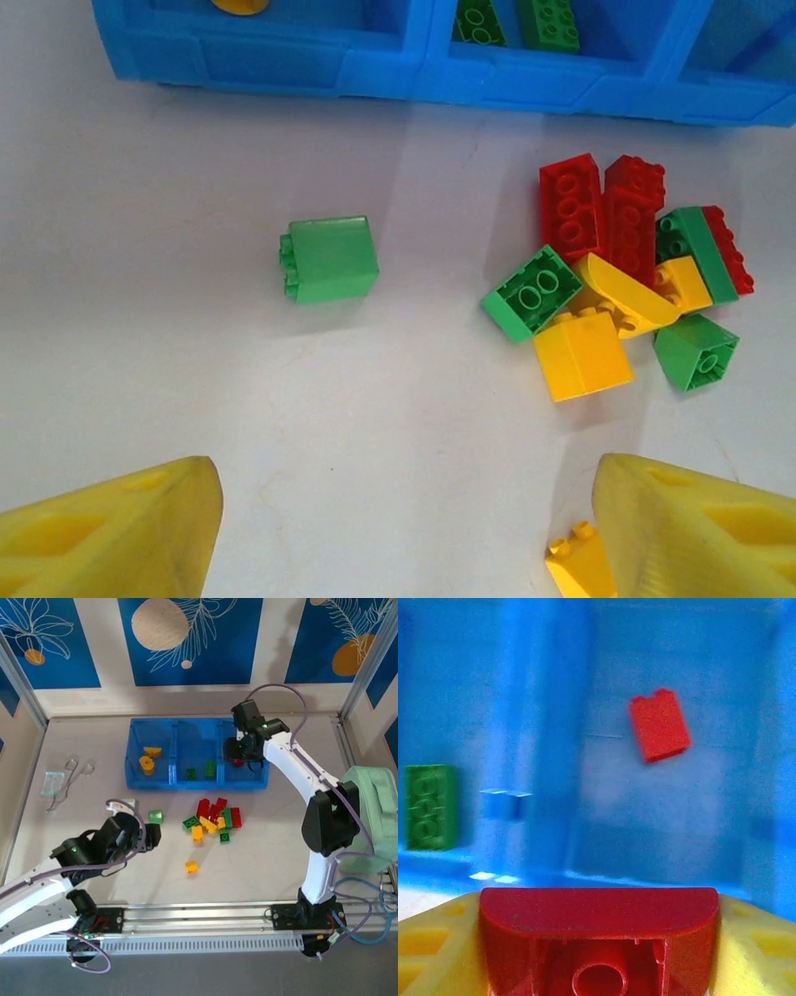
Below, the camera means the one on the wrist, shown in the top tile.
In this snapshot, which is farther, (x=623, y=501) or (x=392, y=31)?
(x=392, y=31)

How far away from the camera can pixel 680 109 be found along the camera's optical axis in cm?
32.7

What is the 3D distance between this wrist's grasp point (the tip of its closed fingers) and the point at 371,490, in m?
0.15

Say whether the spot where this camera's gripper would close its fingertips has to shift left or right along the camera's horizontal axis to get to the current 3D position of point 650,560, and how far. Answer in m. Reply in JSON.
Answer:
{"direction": "right", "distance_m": 0.037}

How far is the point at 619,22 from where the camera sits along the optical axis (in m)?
0.31

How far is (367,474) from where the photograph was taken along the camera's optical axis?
0.23 meters

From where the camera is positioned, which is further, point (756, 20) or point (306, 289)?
point (756, 20)

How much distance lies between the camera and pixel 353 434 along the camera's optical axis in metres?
0.24

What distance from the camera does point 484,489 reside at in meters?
0.24

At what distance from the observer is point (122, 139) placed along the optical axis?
0.837 ft

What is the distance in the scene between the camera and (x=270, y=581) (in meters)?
0.21

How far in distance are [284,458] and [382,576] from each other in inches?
2.73

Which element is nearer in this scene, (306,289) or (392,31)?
(306,289)

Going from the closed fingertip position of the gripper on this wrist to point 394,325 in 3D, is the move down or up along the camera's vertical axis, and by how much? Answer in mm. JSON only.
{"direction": "up", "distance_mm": 20}

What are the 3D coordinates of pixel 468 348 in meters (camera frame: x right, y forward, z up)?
(0.038, 0.267, -0.028)

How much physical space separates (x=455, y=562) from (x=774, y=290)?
0.29 meters

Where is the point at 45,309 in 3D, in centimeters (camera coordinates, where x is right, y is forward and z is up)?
(-16.0, 22.0, -0.5)

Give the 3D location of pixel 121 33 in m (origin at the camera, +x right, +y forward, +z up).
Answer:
(-0.123, 0.215, 0.118)

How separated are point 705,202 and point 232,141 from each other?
327mm

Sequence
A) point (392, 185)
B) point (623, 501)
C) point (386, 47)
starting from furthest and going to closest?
point (392, 185) > point (386, 47) > point (623, 501)

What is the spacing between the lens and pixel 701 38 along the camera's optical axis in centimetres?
41.1

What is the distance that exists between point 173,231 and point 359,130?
0.405 feet

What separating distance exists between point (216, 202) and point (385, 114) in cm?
11.9

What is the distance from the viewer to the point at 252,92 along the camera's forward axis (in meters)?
0.28

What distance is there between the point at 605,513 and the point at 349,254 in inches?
6.61

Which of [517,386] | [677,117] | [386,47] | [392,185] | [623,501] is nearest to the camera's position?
[623,501]

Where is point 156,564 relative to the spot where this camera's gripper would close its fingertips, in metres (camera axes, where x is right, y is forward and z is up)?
(-0.038, -0.021, -0.005)
